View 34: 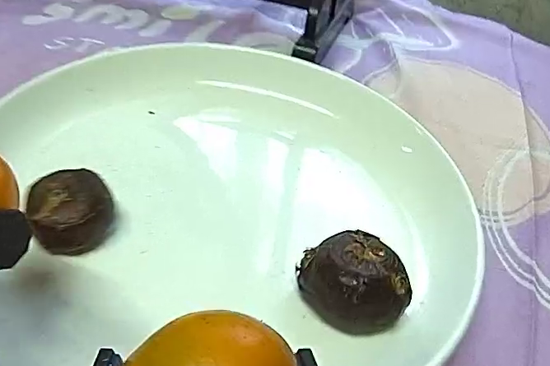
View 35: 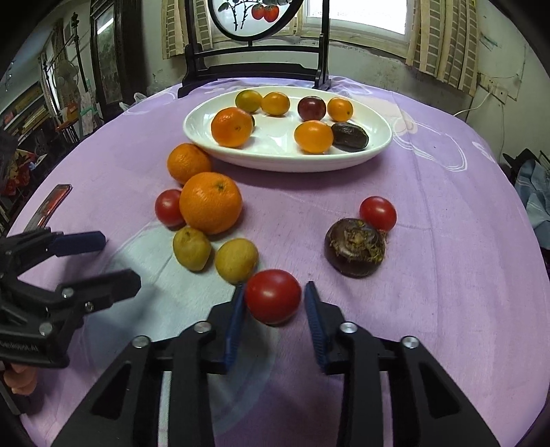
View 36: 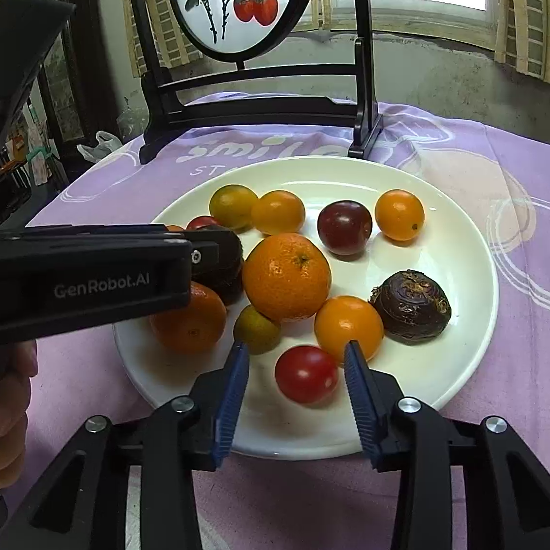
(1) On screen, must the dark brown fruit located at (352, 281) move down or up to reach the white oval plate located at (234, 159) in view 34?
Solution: up
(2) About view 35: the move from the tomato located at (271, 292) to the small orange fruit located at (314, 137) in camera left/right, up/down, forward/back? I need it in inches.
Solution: 1.5 to the right, 4.8 up and 3.3 forward
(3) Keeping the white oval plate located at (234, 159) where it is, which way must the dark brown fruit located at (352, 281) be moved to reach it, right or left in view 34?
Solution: left
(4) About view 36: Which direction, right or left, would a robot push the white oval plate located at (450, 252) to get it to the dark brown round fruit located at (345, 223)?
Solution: left
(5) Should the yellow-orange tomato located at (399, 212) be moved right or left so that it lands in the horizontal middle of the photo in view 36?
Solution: left
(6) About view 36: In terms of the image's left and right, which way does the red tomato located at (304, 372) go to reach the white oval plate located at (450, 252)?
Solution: right
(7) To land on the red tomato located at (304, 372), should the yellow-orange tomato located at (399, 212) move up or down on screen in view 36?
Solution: down
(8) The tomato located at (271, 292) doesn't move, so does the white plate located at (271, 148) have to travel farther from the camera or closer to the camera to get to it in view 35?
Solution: closer
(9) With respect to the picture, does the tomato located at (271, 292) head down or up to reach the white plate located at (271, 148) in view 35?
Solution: up
